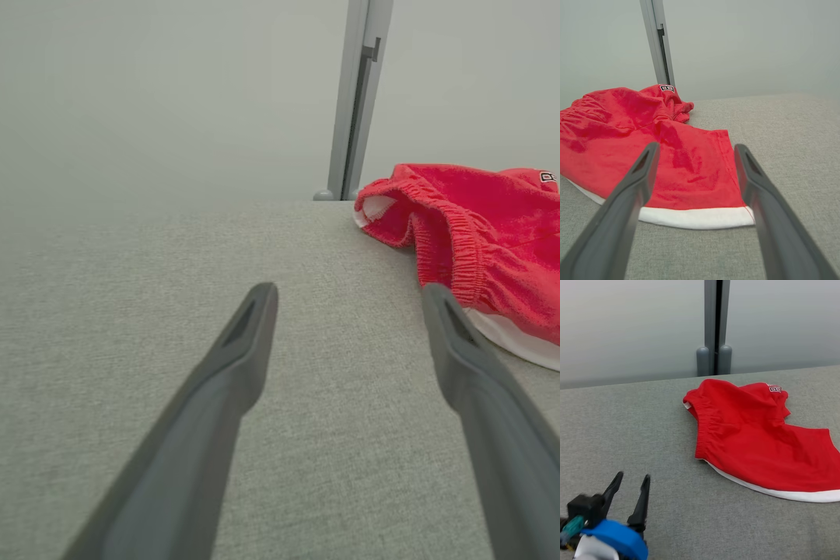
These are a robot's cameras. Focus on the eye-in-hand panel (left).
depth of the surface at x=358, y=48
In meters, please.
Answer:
approximately 0.567 m
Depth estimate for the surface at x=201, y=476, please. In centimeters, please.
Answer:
approximately 6.7 cm
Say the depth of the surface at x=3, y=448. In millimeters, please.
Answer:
approximately 192 mm
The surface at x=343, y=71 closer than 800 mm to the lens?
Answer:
yes
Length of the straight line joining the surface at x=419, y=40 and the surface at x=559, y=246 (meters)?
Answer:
approximately 0.451 m
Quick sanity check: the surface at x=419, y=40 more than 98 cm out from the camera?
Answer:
no
